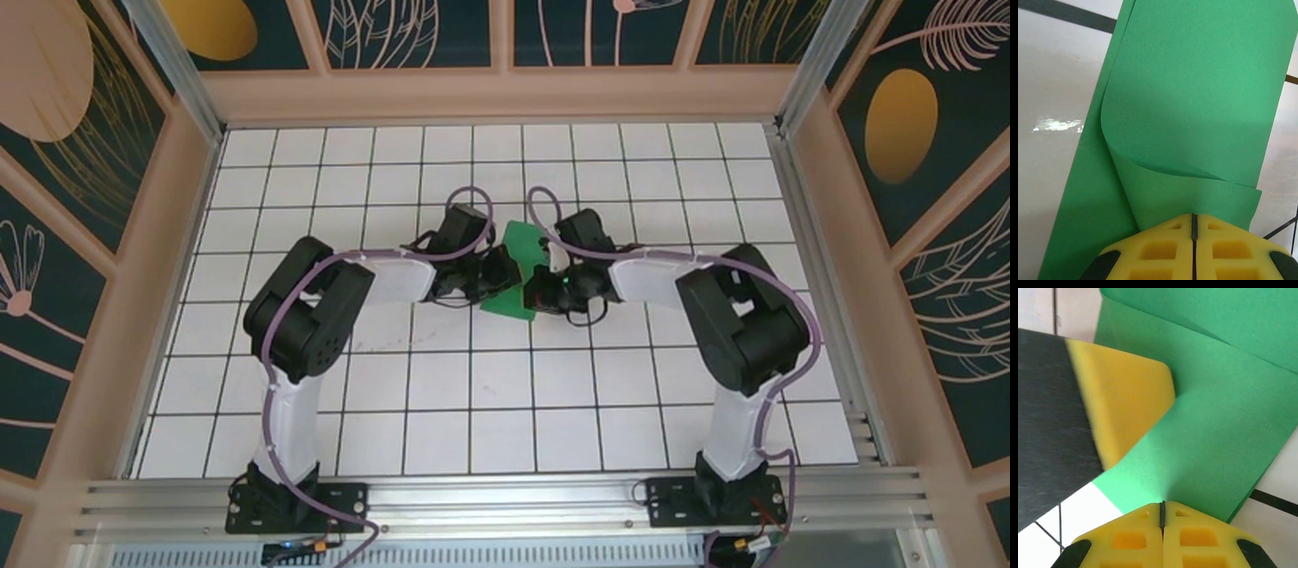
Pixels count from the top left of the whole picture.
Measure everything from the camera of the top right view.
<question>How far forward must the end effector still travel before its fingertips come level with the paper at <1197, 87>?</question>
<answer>1.9 centimetres</answer>
